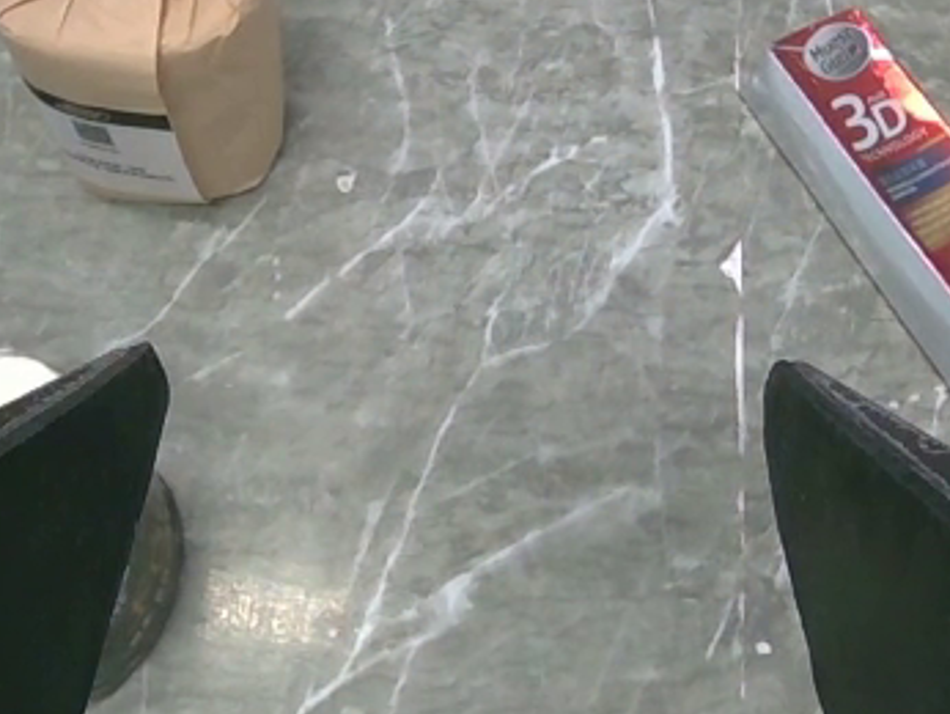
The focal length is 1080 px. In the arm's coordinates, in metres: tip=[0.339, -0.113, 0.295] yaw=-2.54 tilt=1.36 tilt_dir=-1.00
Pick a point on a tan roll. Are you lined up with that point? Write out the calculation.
Tan roll: at (141, 15)
Where the gripper would land if lowered vertically: (362, 647)
Offset right in the picture ≈ -0.094 m
Offset up in the picture ≈ 0.183 m
Picture right, in the arm's axes = (cos(yaw), sin(yaw)) = (cos(-2.54), sin(-2.54)) = (-0.824, -0.566)
Picture up, in the arm's axes = (-sin(yaw), cos(yaw)) = (0.566, -0.824)
Move = offset right × picture right + offset up × picture up = -0.094 × (-0.824, -0.566) + 0.183 × (0.566, -0.824) = (0.181, -0.098) m
Goal = tip + move = (0.339, -0.113) + (0.181, -0.098) = (0.520, -0.211) m
Length of the move = √(0.181² + (-0.098)²) = 0.206 m
Lined up (within 0.02 m)? 0.206 ≥ 0.02, so no
